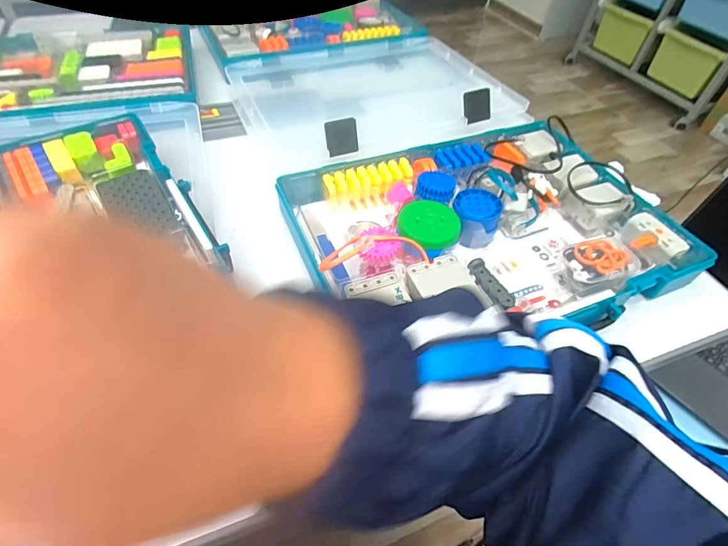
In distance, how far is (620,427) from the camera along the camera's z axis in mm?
184

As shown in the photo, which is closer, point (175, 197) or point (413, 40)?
point (175, 197)

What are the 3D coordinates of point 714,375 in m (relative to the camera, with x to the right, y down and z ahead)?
(0.540, 0.158, 0.654)

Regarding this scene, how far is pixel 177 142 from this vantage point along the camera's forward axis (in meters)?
0.494

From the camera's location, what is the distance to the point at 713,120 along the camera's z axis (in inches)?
68.76

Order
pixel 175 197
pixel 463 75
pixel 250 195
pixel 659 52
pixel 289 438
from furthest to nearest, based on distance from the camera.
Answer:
pixel 659 52 → pixel 463 75 → pixel 250 195 → pixel 175 197 → pixel 289 438

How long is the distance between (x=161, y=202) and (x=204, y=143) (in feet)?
0.467

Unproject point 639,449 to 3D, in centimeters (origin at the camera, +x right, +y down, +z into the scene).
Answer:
(11.3, 7.3, 17.4)

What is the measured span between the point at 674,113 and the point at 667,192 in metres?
0.505

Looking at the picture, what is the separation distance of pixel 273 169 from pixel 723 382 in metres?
0.736

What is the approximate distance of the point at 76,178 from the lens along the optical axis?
40.4 centimetres

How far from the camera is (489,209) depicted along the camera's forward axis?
426 millimetres

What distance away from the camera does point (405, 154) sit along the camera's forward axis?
0.477 metres

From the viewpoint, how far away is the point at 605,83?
2.119m

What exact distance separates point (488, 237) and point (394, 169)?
0.125 m

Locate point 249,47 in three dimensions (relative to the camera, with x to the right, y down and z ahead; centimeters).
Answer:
(-17.8, -35.0, 63.9)

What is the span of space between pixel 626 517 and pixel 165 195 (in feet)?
1.354

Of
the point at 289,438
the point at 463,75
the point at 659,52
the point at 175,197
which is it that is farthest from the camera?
the point at 659,52

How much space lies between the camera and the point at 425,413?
0.127m

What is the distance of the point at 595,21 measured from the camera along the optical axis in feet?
6.851

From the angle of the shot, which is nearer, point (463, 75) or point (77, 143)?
point (77, 143)

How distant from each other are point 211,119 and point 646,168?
1813 millimetres

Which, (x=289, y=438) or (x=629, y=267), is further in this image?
(x=629, y=267)
